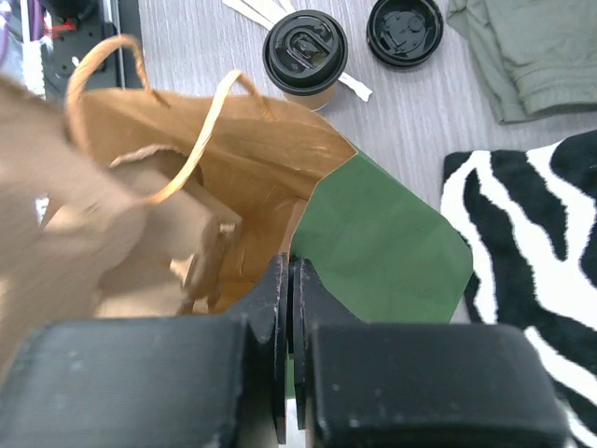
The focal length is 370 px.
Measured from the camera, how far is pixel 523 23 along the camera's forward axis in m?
0.43

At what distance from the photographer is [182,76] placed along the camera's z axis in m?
0.48

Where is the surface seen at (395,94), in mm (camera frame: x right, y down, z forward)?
(121, -163, 460)

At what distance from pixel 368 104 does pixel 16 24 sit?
499 mm

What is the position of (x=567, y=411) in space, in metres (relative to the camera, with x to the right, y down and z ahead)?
(0.241, 0.169, 0.326)

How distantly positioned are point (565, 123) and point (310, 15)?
1.101ft

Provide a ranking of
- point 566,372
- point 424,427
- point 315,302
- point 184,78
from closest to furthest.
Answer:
point 424,427, point 315,302, point 566,372, point 184,78

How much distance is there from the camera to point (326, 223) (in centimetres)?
14.9

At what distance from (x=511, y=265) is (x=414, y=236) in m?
0.25

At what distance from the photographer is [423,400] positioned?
3.0 cm

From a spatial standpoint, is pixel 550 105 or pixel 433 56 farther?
pixel 433 56

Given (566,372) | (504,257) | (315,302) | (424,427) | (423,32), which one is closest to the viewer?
(424,427)

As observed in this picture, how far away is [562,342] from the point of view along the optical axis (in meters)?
0.32

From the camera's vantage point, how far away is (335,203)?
5.90 inches

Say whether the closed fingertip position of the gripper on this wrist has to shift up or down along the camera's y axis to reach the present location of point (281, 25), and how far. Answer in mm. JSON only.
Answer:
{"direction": "up", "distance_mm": 218}

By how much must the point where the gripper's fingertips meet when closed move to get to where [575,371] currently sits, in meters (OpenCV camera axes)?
(0.239, 0.108, 0.161)

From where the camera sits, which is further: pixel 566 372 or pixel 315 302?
pixel 566 372

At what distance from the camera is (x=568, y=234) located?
1.072ft

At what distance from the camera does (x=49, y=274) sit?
8.2cm

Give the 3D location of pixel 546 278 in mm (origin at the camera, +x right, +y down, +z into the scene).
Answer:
(229, 51, 336)

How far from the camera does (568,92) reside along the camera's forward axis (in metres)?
0.40

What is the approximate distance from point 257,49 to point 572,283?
1.432ft

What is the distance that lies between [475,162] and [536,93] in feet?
0.33

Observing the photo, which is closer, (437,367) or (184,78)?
(437,367)

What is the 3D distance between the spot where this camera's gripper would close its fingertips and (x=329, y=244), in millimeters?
18

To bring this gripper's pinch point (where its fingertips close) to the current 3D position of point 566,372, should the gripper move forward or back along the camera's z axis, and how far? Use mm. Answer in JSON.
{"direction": "forward", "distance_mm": 167}

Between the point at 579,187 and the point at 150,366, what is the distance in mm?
408
